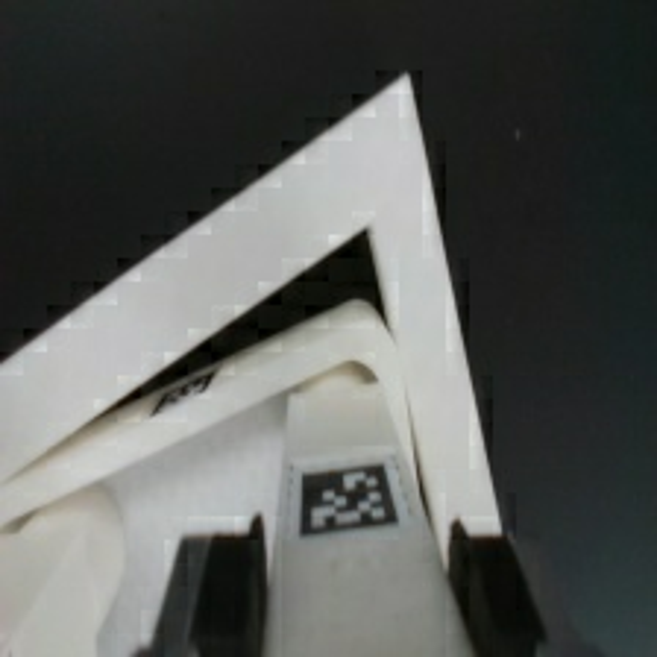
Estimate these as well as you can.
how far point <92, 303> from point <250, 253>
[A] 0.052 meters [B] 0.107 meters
[A]
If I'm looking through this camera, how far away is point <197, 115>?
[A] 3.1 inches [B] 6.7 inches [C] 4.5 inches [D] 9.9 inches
[B]
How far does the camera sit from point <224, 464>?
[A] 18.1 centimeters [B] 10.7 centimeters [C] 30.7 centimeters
[A]
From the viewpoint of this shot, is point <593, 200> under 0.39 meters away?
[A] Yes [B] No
[A]
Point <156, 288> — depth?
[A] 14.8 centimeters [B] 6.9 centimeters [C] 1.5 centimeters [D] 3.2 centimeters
[A]
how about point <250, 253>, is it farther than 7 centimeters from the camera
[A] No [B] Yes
[B]
